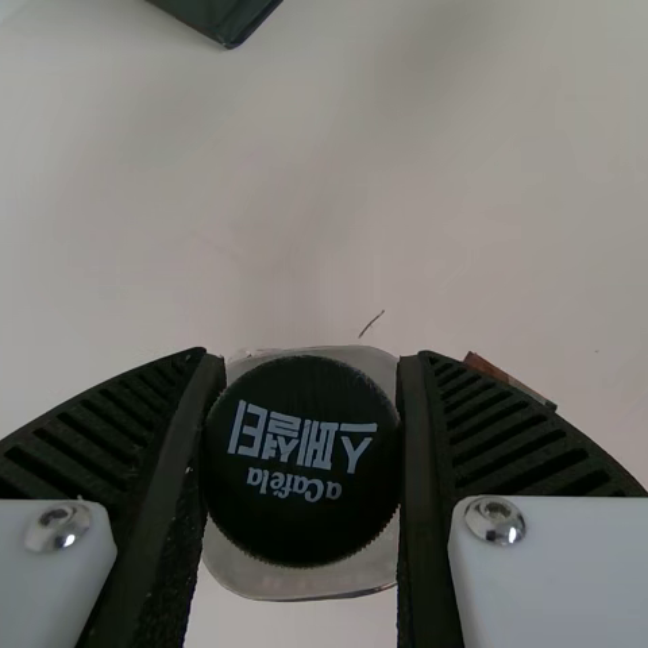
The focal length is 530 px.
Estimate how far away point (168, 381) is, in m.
0.11
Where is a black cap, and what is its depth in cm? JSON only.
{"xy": [301, 442], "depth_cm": 9.7}
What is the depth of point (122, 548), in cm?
7.1
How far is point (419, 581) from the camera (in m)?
0.07
